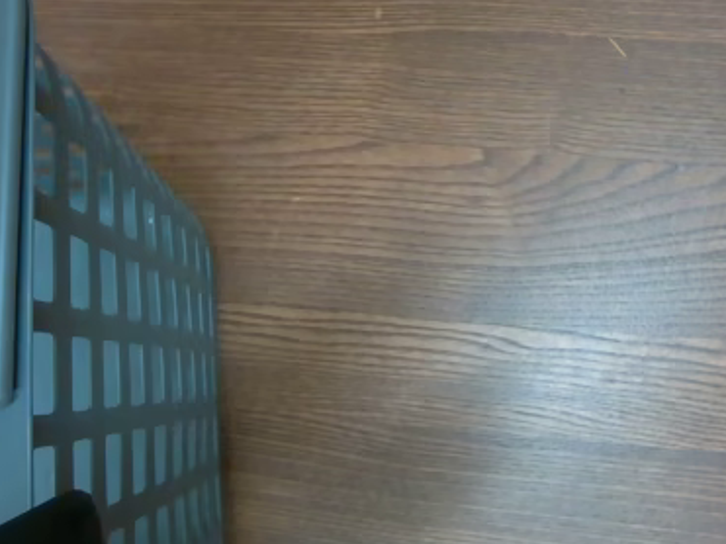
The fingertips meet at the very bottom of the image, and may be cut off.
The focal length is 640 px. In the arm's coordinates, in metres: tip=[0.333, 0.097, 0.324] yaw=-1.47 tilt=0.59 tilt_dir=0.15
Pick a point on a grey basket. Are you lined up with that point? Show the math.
Grey basket: pixel (8, 310)
Going straight down, the gripper lands at: (442, 423)
Gap right in the image ≈ -0.111 m
Gap up in the image ≈ 0.040 m
Image right, in the arm's axes = (cos(yaw), sin(yaw)) = (cos(-1.47), sin(-1.47)) = (0.101, -0.995)
Image up, in the arm's axes = (-sin(yaw), cos(yaw)) = (0.995, 0.101)
Move = gap right · image right + gap up · image up = -0.111 · (0.101, -0.995) + 0.040 · (0.995, 0.101) = (0.029, 0.114) m
Target = tip + move = (0.333, 0.097) + (0.029, 0.114) = (0.362, 0.211) m
Distance to move = √(0.029² + 0.114²) = 0.118 m
Lined up (within 0.02 m)? 0.118 ≥ 0.02, so no
